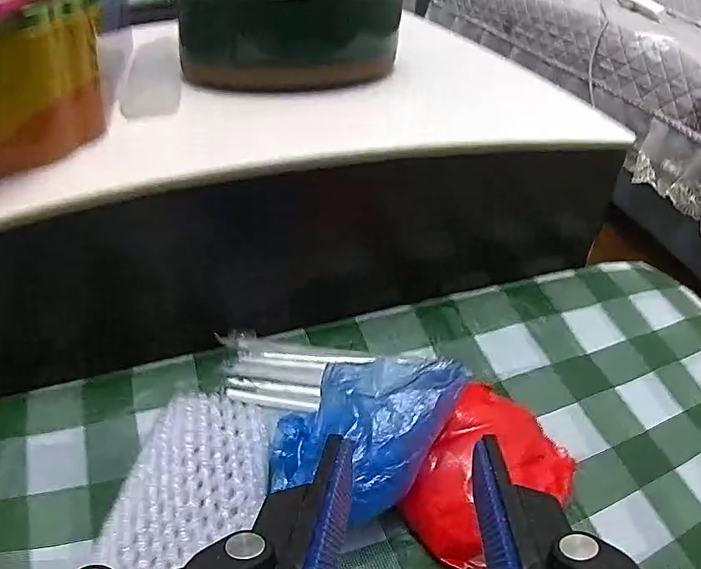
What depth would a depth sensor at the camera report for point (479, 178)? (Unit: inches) roughly 9.8 inches
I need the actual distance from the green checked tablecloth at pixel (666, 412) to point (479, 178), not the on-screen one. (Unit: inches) roughly 6.4 inches
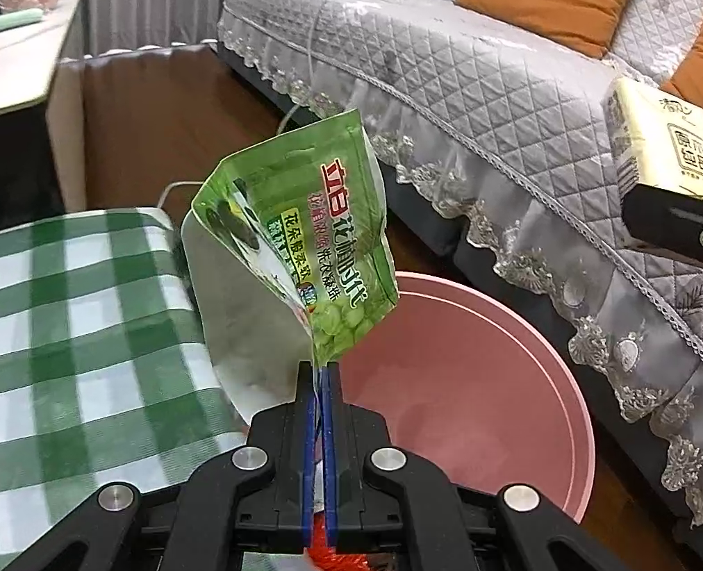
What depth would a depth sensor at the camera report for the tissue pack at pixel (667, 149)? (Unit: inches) roughly 4.7 inches
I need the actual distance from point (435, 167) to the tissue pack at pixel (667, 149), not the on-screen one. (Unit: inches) roughly 21.5 inches
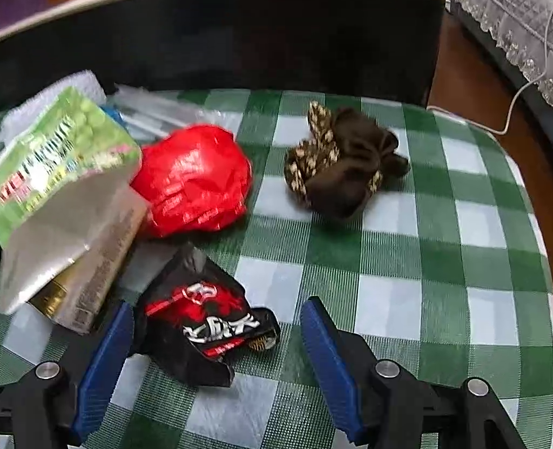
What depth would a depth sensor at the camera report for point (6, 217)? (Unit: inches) roughly 5.2 inches
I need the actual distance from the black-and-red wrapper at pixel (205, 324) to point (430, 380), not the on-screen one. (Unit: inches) roughly 4.0 inches
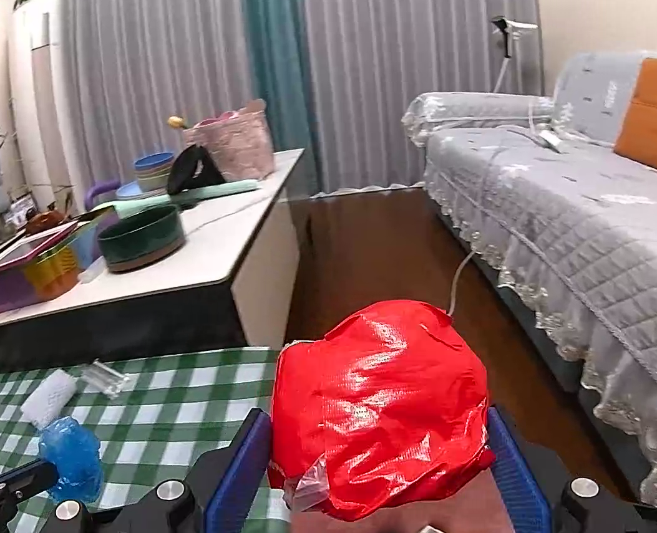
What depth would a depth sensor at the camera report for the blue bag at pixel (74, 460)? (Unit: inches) roughly 7.4 inches
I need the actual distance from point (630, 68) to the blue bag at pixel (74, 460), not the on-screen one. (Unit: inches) roughly 68.0 inches
